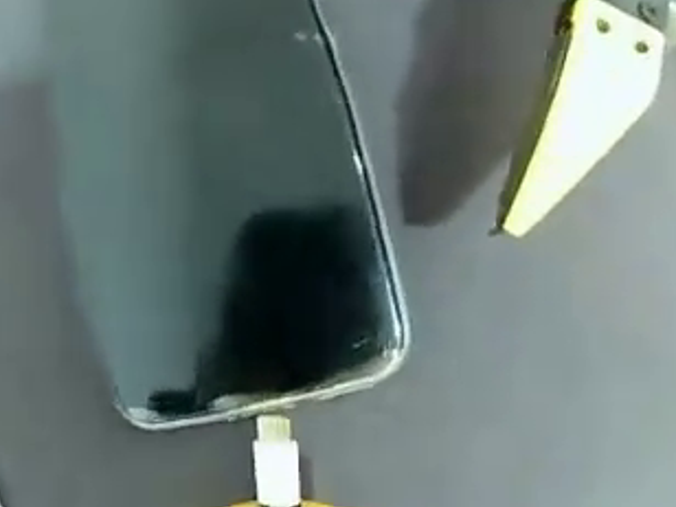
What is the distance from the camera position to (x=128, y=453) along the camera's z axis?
0.11 meters

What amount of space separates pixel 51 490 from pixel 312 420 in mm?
83

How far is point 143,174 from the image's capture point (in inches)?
4.18

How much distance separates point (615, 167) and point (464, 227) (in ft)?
0.19

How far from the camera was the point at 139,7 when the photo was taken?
0.356ft

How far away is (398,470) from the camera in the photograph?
0.377ft

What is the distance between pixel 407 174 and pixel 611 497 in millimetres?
125

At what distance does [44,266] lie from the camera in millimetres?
107

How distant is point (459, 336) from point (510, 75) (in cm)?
7.5

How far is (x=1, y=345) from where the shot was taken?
0.11 metres

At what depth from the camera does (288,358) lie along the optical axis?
0.352ft

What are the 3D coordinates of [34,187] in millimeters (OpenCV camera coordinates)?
(-83, -20, 108)

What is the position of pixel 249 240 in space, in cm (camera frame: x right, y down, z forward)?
(-2.1, -0.3, 10.7)

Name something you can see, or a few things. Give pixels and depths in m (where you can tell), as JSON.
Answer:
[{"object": "white cable plug", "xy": [273, 470]}, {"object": "black phone", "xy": [222, 165], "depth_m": 0.108}, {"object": "dark round table", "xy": [593, 431], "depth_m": 0.121}]

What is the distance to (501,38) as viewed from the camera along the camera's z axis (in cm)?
12.2
